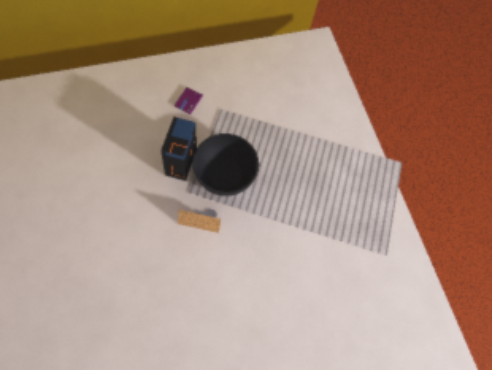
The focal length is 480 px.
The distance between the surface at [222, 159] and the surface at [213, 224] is 14.8 cm.
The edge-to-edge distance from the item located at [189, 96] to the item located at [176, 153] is 7.8 cm.
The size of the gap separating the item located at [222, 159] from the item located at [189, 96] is 10.0 cm.
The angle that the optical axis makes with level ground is 67 deg.
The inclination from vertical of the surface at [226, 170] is 90 deg.
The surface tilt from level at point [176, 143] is 1 deg.
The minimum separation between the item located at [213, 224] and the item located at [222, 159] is 4.7 cm.
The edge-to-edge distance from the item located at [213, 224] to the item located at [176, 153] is 7.8 cm.
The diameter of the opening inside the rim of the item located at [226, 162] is 12.3 cm.
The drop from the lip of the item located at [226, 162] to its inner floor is 5.0 cm.
